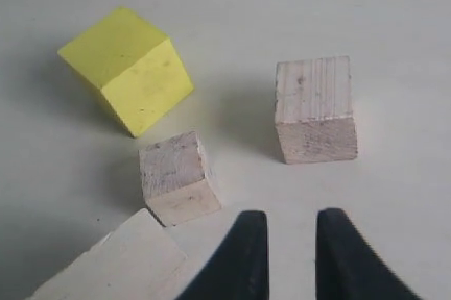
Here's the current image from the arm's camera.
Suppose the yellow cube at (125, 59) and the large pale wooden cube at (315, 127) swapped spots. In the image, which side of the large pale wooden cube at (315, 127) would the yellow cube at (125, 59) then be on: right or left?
right
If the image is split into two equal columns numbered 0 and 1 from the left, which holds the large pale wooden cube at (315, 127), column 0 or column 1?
column 1
